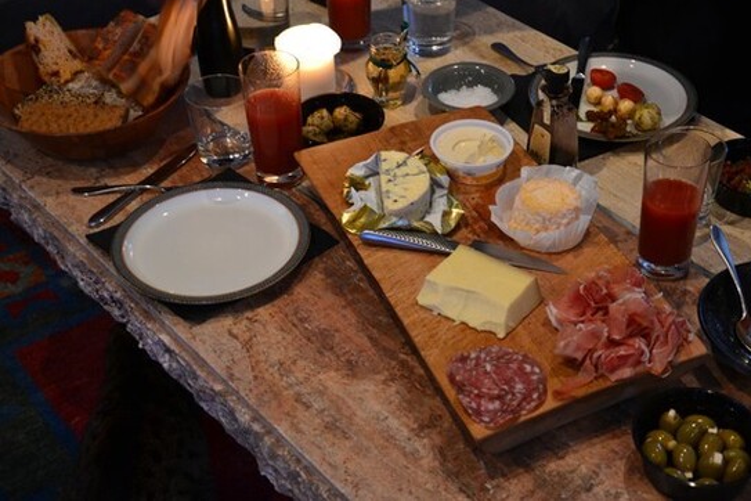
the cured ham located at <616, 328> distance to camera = 126 cm
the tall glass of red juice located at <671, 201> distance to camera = 136 cm
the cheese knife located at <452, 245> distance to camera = 138 cm
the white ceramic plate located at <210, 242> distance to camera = 143 cm
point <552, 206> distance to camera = 138 cm
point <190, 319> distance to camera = 136 cm
